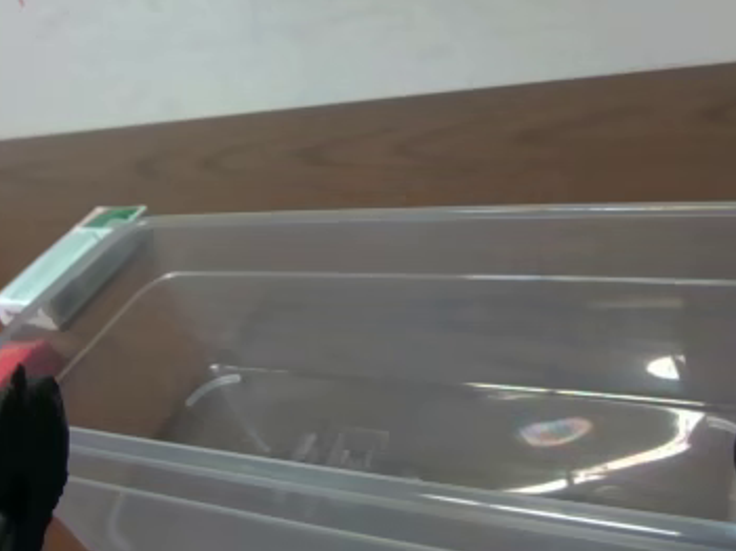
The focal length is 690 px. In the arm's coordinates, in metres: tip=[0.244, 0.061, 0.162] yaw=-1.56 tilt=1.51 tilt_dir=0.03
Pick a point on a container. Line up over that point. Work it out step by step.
Container: pixel (379, 388)
Going straight down, the gripper lands: below the image
Offset right in the image ≈ -0.062 m
Offset up in the image ≈ 0.185 m
Image right, in the arm's axes = (cos(yaw), sin(yaw)) = (cos(-1.56), sin(-1.56)) = (0.011, -1.000)
Image up, in the arm's axes = (-sin(yaw), cos(yaw)) = (1.000, 0.011)
Move = offset right × image right + offset up × image up = -0.062 × (0.011, -1.000) + 0.185 × (1.000, 0.011) = (0.184, 0.064) m
Goal = tip + move = (0.244, 0.061) + (0.184, 0.064) = (0.428, 0.125) m
Distance to move = √(0.184² + 0.064²) = 0.195 m
Already lined up (within 0.02 m)? 0.195 ≥ 0.02, so no
